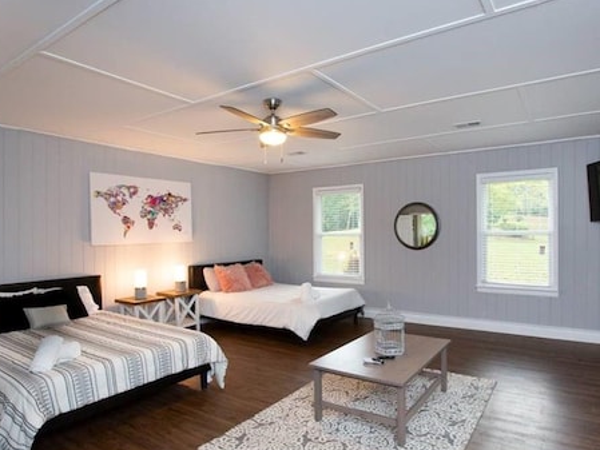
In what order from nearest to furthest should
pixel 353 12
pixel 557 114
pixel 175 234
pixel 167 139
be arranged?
1. pixel 353 12
2. pixel 557 114
3. pixel 167 139
4. pixel 175 234

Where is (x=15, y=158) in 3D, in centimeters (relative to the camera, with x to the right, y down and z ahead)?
(-302, -71, 444)

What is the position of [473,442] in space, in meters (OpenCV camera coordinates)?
(1.20, 1.50, 2.62)

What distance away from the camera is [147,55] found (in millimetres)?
2630

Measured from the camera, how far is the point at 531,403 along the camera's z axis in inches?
125

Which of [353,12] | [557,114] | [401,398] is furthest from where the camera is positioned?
[557,114]

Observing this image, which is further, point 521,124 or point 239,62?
point 521,124

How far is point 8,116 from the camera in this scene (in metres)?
4.00

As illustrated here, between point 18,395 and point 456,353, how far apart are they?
4.11 meters

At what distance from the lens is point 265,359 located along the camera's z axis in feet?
14.7

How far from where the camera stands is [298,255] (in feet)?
23.8

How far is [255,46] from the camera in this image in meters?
2.46

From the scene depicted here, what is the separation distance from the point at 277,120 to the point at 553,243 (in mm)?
4044

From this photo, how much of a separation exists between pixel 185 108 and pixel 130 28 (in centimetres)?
141

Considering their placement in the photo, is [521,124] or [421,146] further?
[421,146]

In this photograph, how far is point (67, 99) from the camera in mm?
3475

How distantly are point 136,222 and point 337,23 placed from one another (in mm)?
4157

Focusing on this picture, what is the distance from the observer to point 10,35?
2.39m

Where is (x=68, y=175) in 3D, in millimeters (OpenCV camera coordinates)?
(-2702, -574, 4850)

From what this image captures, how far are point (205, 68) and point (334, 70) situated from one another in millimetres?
894

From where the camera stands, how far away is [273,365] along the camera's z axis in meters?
4.31

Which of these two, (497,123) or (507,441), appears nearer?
(507,441)

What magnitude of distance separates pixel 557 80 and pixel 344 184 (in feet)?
13.2
